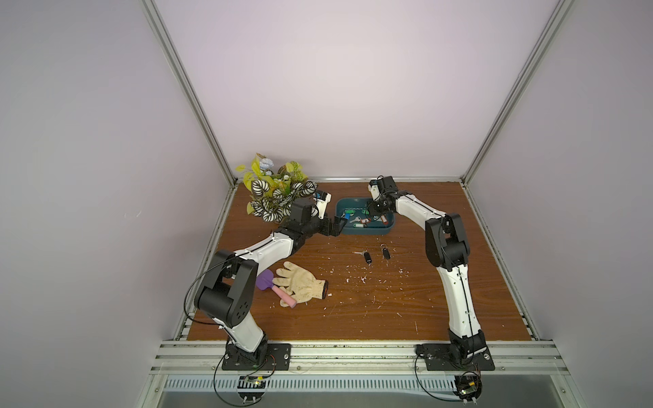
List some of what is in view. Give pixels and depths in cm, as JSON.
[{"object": "artificial potted plant", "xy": [277, 194], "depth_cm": 87.6}, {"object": "beige work glove", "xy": [293, 280], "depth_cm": 90.0}]
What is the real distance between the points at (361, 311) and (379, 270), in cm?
16.7
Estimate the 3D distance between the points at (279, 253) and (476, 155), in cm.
101.0
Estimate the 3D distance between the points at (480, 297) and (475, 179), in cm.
59.9
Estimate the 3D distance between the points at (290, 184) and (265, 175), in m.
0.109
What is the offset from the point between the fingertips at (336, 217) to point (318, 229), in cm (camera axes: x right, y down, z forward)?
-5.9, 3.2, -10.3
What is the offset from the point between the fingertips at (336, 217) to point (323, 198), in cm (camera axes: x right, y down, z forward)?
-4.3, -7.2, -10.0
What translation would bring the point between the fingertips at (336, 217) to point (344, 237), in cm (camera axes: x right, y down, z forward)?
3.5, 8.8, 11.1
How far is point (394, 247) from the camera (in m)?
0.999
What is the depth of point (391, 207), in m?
0.838
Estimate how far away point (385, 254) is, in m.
0.976
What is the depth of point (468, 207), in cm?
115.4
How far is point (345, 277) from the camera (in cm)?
91.8
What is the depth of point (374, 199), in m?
0.992
